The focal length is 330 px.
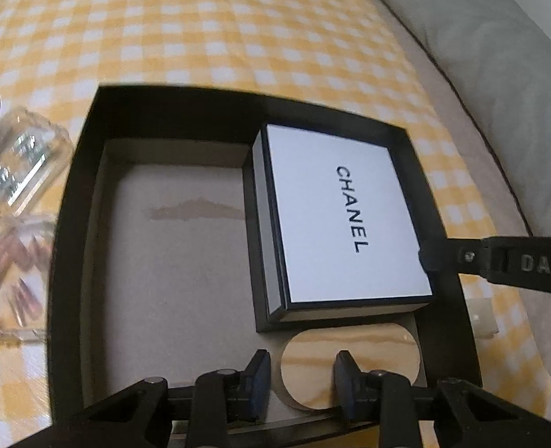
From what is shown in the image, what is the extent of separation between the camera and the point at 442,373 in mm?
158

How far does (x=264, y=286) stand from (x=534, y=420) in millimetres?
134

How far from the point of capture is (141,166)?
204mm

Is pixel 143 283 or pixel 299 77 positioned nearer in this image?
pixel 143 283

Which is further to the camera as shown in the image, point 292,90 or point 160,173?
point 292,90

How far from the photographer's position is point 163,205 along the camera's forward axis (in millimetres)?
197

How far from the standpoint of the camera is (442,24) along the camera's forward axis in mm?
404

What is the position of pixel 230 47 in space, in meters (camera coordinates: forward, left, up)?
(0.281, 0.044, 0.167)

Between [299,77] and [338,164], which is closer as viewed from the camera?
[338,164]

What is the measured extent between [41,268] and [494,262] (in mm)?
224

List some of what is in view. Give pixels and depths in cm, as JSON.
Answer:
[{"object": "black box", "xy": [78, 240], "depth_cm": 13.6}, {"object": "white case", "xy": [340, 222], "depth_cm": 17.0}]

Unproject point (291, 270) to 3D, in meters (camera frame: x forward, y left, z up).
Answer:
(0.148, -0.007, -0.021)

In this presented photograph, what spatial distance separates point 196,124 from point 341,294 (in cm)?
12.6

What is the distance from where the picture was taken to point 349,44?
357 mm

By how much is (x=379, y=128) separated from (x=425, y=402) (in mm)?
170

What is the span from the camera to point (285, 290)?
14.3cm

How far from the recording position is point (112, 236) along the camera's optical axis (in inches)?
6.98

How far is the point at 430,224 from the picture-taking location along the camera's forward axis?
0.18 meters
